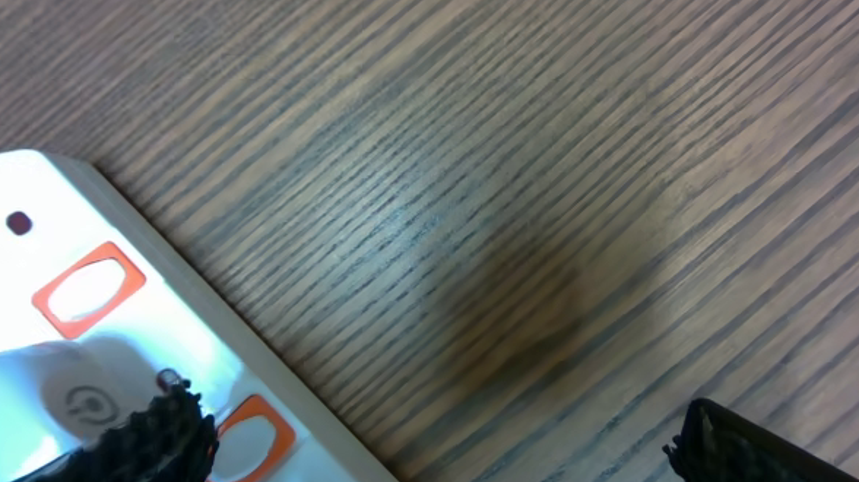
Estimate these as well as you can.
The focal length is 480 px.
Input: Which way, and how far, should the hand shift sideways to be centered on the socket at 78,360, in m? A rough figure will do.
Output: left 0.08
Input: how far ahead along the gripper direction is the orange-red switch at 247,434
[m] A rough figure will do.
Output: 0.01
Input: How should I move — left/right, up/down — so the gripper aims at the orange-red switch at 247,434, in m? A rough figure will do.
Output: left 0.05, down 0.02
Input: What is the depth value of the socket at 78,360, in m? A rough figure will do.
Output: 0.10
